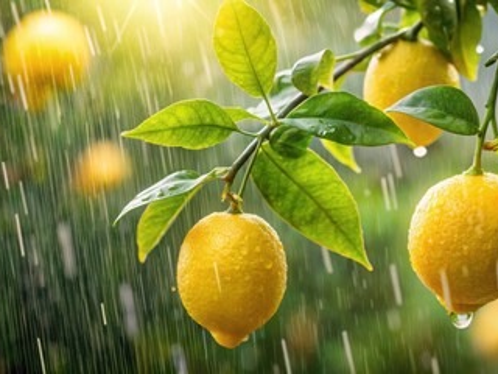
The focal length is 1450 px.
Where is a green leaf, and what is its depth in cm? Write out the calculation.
Position in the image: (344, 120)
Edge pixels: (293, 111), (410, 141)
Size in pixels = √((410 − 293)² + (141 − 111)²) = 121 px
Physical size ≈ 6.5 cm
Depth = focal length × physical size ÷ size in pixels = 1450 × 6.5 ÷ 121 = 77.9 cm
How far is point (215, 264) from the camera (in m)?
0.803
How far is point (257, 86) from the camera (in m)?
0.832
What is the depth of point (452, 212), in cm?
78.0
